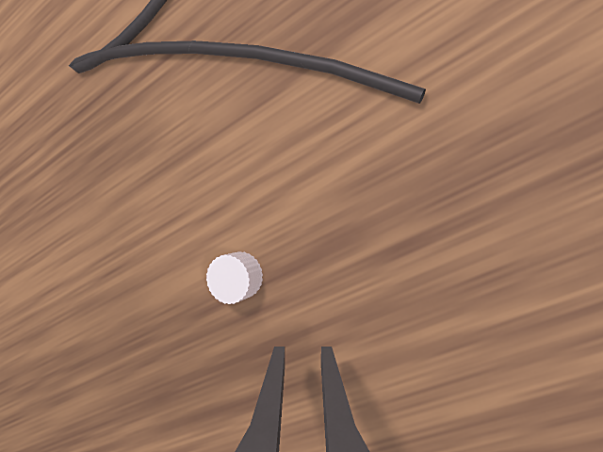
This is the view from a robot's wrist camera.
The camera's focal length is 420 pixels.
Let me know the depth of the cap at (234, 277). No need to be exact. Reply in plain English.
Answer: Depth: 7 inches.
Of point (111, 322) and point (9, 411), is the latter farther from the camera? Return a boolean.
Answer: true
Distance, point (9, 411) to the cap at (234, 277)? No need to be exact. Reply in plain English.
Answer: I'd say 8 inches.
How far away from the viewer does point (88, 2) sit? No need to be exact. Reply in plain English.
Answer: Its depth is about 9 inches.
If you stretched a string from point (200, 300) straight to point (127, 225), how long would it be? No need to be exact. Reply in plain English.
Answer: I'd say 2 inches.
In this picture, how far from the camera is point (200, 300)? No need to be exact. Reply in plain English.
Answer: It's about 8 inches away.
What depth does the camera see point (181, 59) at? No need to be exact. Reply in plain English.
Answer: Roughly 8 inches from the viewpoint.
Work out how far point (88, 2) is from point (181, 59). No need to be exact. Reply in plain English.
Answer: It's about 3 inches.
